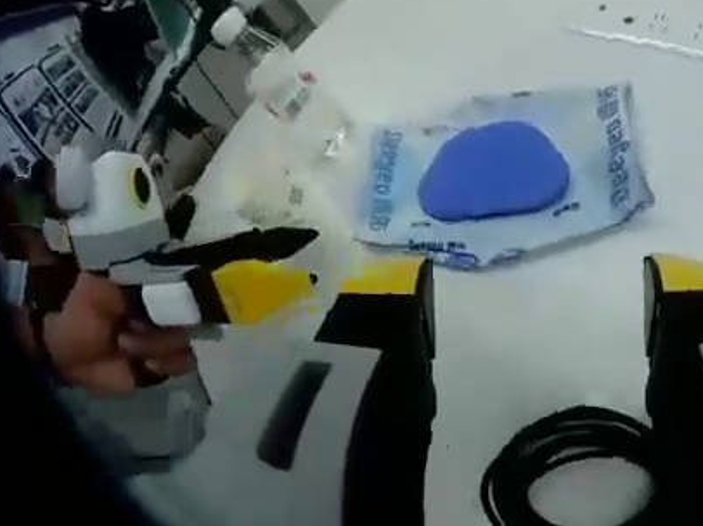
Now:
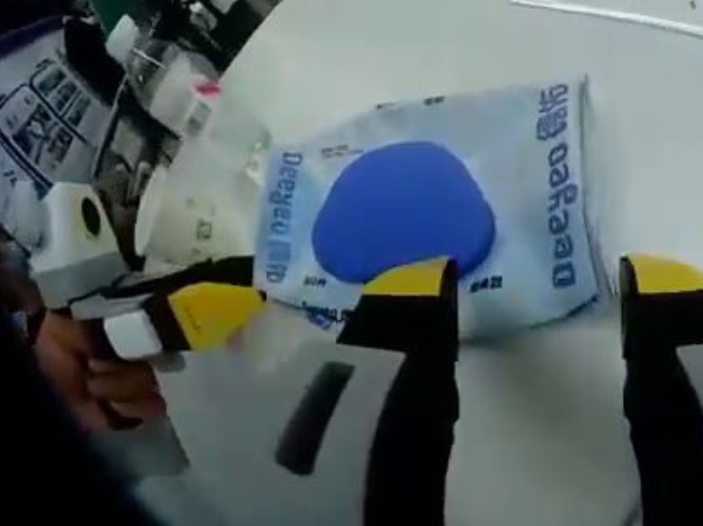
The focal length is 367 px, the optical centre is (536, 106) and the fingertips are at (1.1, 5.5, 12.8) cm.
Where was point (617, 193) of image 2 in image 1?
[656, 158]
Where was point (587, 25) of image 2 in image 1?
[627, 49]
